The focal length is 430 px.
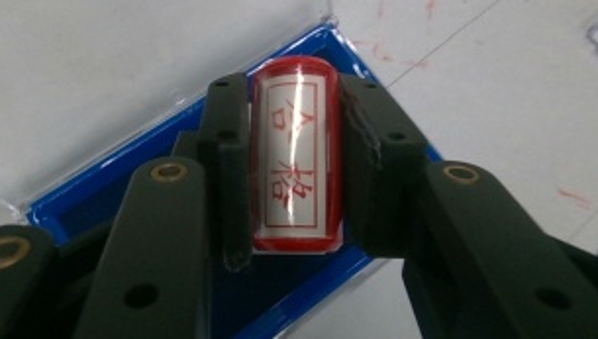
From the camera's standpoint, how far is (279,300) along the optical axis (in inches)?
5.66

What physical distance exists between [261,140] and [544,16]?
6.48 inches

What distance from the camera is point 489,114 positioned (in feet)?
0.605

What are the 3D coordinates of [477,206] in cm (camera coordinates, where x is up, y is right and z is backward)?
(-0.6, 3.0, -7.4)

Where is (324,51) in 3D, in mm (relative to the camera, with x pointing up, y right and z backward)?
(46, 10, -165)

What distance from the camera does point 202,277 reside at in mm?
59

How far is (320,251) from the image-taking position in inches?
4.15

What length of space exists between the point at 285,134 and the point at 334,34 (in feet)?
0.257

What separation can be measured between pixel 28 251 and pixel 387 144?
6.4 centimetres

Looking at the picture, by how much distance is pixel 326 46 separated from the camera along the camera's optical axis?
0.165m

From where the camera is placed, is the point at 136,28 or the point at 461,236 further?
the point at 136,28

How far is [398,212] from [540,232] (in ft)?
0.088

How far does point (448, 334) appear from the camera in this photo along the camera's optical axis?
72mm

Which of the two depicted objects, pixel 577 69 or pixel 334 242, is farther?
pixel 577 69

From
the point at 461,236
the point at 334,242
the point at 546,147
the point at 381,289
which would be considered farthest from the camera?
the point at 546,147

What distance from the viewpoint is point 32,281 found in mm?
54

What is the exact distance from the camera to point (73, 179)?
0.140 metres

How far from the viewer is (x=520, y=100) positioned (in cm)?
18.8

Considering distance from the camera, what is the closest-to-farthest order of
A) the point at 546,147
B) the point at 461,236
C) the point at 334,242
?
the point at 461,236
the point at 334,242
the point at 546,147

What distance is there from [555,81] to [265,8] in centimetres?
13.0

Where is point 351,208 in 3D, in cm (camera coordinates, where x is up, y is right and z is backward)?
(-0.9, 1.2, -10.0)

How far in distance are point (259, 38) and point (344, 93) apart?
0.085 m

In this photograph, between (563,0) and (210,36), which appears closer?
(210,36)
